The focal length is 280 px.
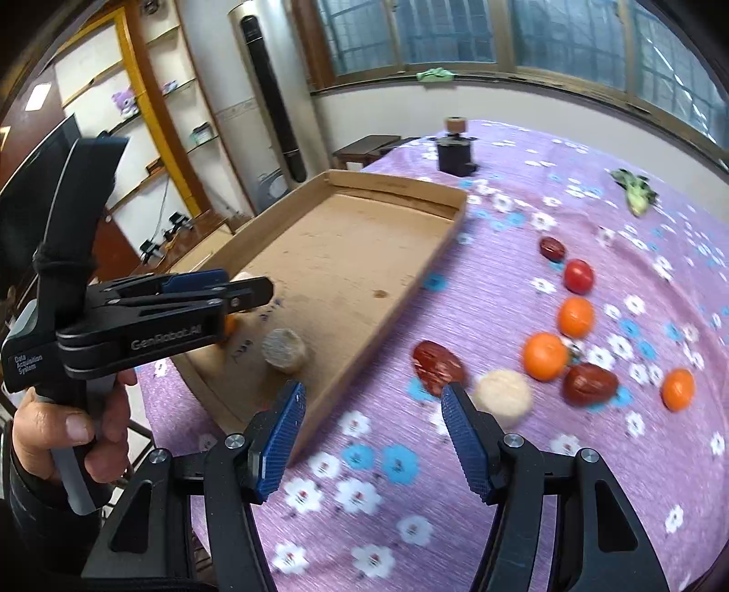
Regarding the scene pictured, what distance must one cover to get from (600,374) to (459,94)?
58.29 inches

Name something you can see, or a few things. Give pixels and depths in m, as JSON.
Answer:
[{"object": "desk", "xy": [410, 492], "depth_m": 0.139}, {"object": "tomato", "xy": [579, 276], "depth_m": 0.192}]

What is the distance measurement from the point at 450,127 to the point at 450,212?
0.553ft

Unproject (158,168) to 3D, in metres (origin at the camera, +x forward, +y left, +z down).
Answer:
(1.258, 1.406, -0.955)

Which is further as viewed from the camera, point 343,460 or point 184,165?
point 184,165

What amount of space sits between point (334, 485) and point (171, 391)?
0.18 metres

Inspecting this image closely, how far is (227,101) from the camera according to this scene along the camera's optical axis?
132.8 cm

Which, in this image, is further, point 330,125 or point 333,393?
point 330,125

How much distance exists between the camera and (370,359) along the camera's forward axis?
0.659 ft

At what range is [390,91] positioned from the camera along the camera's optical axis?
1.25 m

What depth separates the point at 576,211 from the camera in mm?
250

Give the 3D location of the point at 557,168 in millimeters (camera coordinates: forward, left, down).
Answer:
(367, -328, -256)

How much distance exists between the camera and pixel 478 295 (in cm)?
22.6

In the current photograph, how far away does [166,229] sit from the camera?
4.999 ft

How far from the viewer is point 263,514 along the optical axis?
5.30 inches

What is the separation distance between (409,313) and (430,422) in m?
0.09

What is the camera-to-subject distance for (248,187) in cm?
181.2

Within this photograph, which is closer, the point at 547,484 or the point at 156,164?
the point at 547,484
